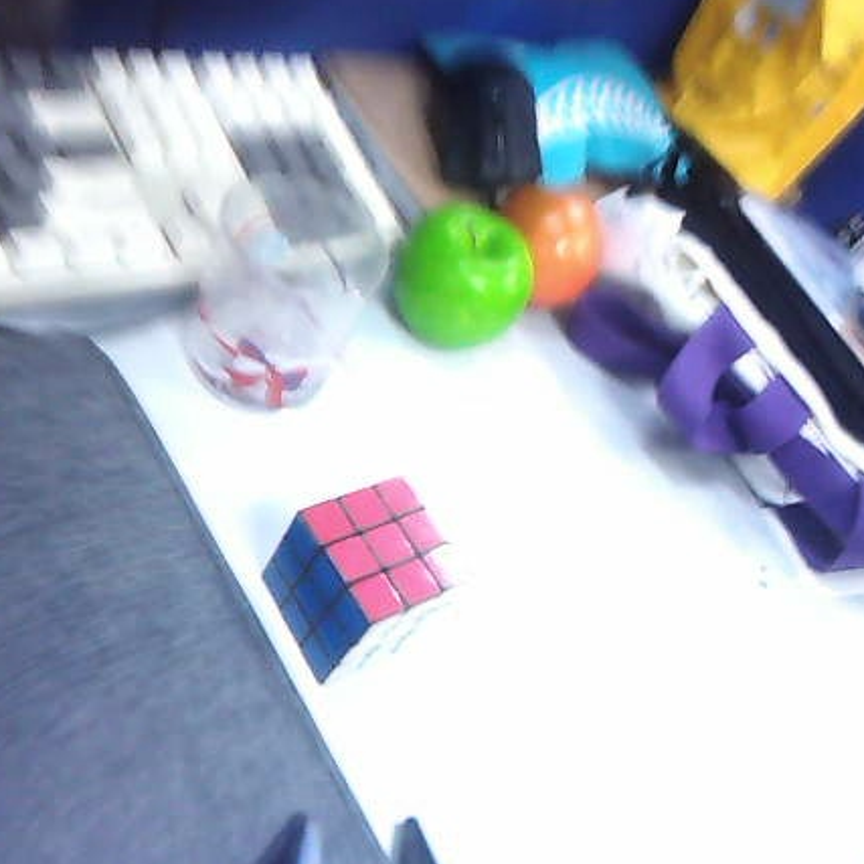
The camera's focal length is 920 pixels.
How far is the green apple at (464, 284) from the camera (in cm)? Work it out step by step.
True size ≈ 7.9 cm
Edge pixels: (464, 203), (464, 344)
Size in the image = 344 - 203 = 141 px
Distance from the camera = focal length * true size / size in the image = 920 * 7.9 / 141 = 51.5 cm
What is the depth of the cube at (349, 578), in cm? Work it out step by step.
True size ≈ 7.5 cm
Edge pixels: (281, 613), (438, 533)
Size in the image = sqrt((438 - 281)^2 + (613 - 533)^2) = 176 px
Distance from the camera = focal length * true size / size in the image = 920 * 7.5 / 176 = 39.2 cm
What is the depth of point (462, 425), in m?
0.52
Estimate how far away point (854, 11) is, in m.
0.66
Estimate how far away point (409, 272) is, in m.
0.51
